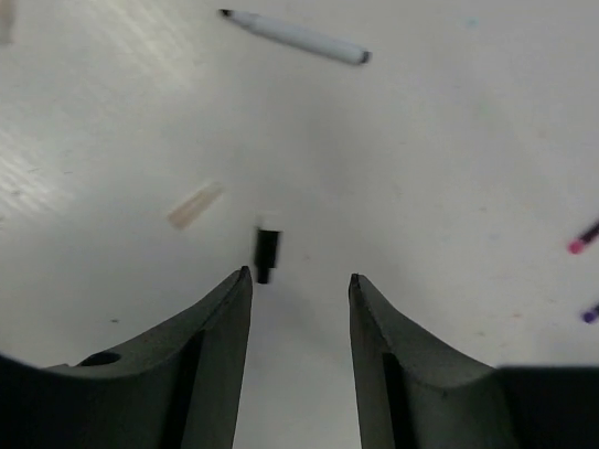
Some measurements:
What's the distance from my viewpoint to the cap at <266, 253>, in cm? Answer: Approx. 25.9 cm.
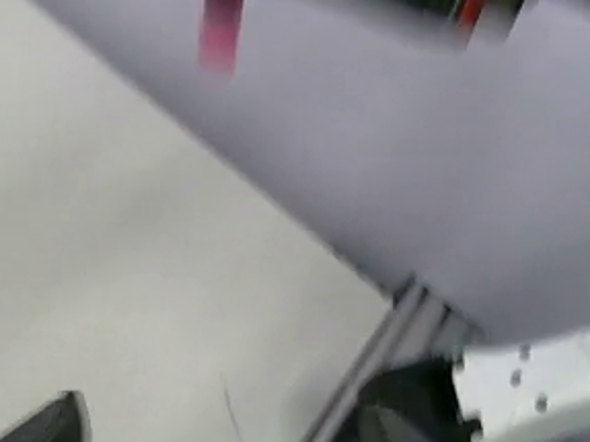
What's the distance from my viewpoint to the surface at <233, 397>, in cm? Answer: Approx. 61.9 cm.
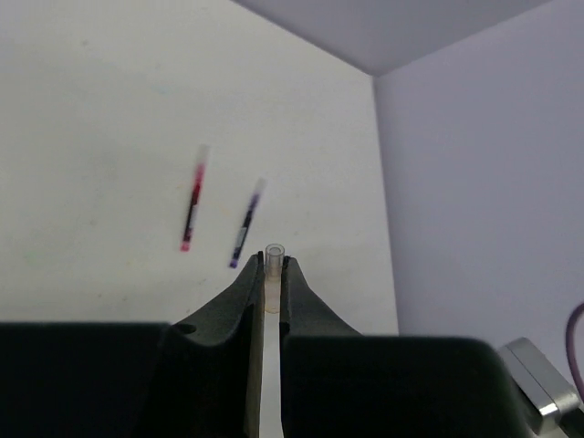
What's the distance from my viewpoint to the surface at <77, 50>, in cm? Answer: Approx. 37.4 cm.
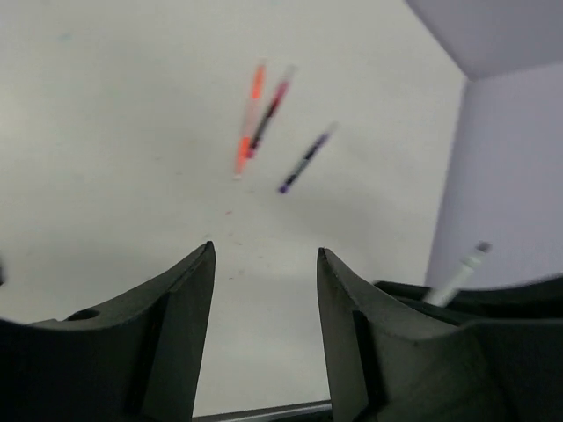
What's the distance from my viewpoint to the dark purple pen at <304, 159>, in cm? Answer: Approx. 48.5 cm.
